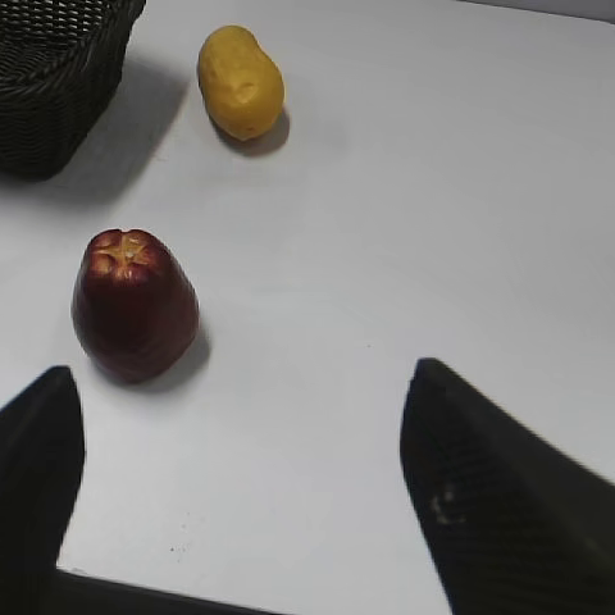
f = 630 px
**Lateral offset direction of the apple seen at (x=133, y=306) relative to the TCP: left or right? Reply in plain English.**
In the photo, the apple seen at (x=133, y=306) is found to the left of the gripper.

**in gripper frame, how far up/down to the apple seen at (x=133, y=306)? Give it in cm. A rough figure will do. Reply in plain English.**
For the arm to point straight at the apple seen at (x=133, y=306), its up/down shift in gripper coordinates is 7 centimetres down.

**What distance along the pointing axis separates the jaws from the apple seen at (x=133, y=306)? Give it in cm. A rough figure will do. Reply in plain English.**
In the gripper's forward direction, the gap from the tips to the apple seen at (x=133, y=306) measures 19 centimetres.

